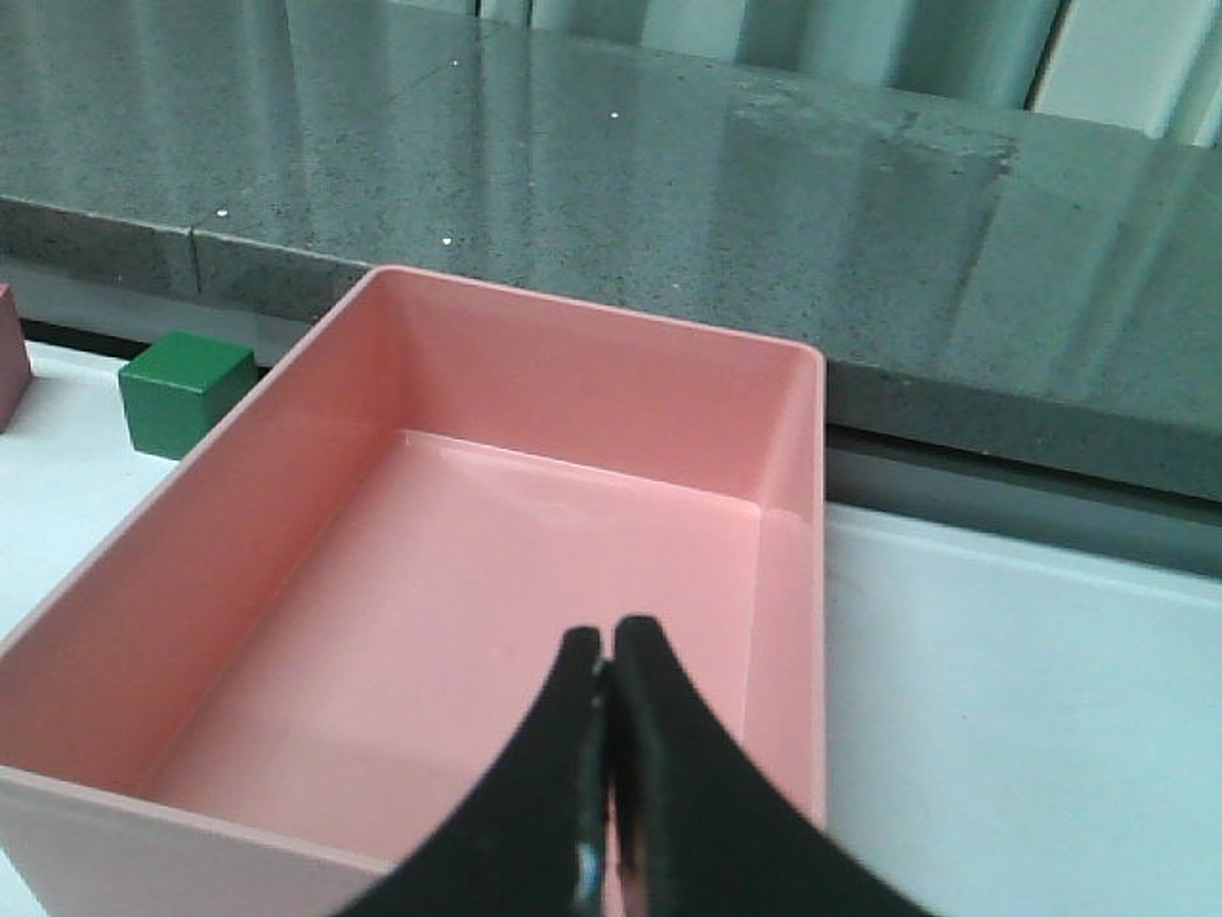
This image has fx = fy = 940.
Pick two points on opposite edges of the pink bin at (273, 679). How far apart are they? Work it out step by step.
Physical size ≈ 25.4 cm
Edge pixels: (56, 592), (820, 592)
Size in the image = 820 − 56 = 764 px
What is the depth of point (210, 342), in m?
0.518
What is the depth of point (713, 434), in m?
0.513
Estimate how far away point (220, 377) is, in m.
0.494
